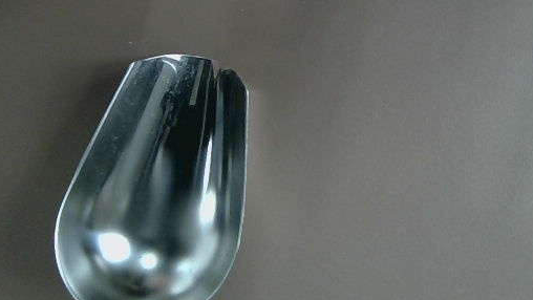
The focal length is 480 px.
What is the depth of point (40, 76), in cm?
29.8
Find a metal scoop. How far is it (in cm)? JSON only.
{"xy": [151, 215], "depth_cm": 27.3}
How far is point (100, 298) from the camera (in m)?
0.252
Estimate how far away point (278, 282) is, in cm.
29.9
